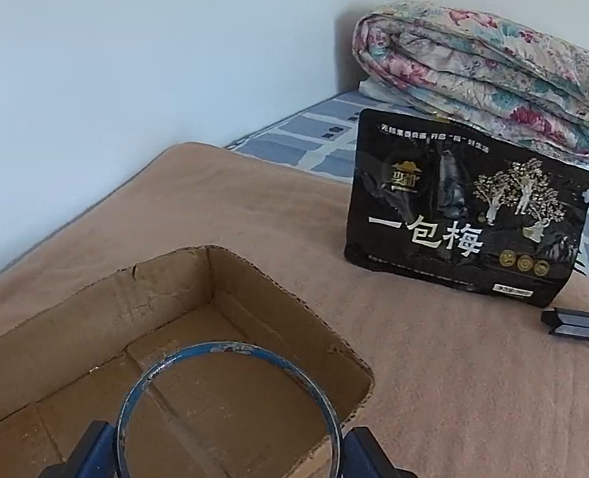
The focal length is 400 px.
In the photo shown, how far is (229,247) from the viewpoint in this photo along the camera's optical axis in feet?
1.294

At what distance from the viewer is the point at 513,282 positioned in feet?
1.151

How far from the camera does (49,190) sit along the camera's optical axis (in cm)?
39.7

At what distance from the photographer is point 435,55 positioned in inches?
35.74

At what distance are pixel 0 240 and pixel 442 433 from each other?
1.506ft

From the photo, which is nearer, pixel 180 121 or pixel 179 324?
pixel 179 324

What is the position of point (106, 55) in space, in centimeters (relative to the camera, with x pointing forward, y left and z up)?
(41.3, 21.2, 23.8)

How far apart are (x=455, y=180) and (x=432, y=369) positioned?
0.539 ft

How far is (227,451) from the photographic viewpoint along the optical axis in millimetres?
212

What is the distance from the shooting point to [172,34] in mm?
498

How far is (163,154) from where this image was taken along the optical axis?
54.4 centimetres

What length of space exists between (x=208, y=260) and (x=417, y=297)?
0.194m

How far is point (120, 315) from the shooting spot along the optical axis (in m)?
0.262

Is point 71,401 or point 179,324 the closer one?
point 71,401

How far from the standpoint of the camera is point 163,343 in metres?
0.276

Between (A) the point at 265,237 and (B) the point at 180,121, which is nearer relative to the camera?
(A) the point at 265,237

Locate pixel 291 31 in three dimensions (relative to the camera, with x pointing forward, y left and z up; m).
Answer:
(0.780, -0.013, 0.453)

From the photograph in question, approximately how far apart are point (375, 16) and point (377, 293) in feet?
2.751

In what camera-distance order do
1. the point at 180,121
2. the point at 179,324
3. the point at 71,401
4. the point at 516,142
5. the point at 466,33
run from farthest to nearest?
the point at 516,142
the point at 466,33
the point at 180,121
the point at 179,324
the point at 71,401

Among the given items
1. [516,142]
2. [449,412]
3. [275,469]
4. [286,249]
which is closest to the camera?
[275,469]

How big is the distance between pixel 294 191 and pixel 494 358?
0.300m

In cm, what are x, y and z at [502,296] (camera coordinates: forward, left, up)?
(36.9, -21.7, -4.7)

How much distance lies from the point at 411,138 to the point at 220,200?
0.242 metres
